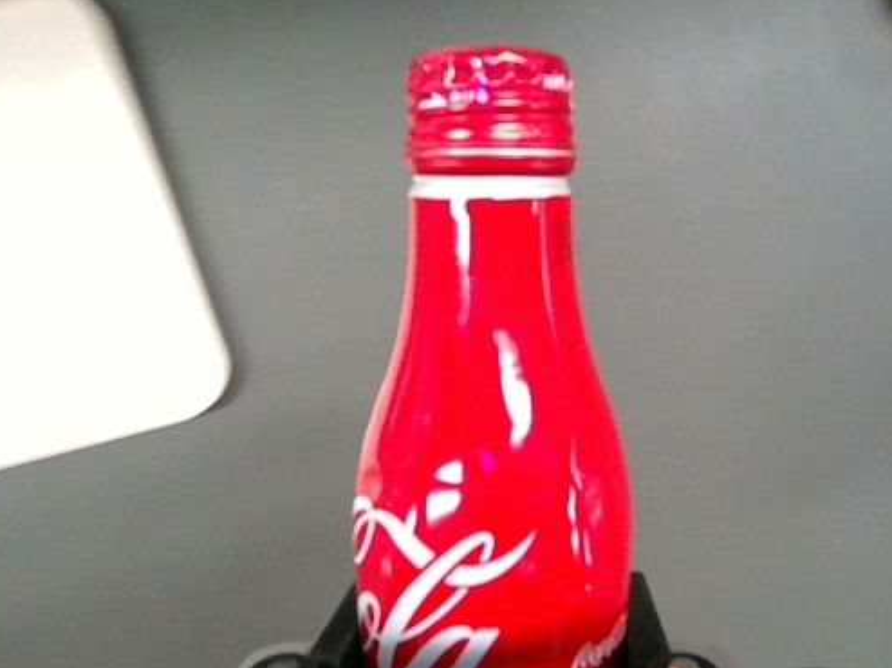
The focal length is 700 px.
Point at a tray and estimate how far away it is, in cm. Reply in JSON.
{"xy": [56, 222], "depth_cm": 43.6}
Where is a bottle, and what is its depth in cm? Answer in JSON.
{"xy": [492, 477], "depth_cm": 10.0}
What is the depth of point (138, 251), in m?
0.44
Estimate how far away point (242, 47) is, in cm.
42.3
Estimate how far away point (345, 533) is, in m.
0.49
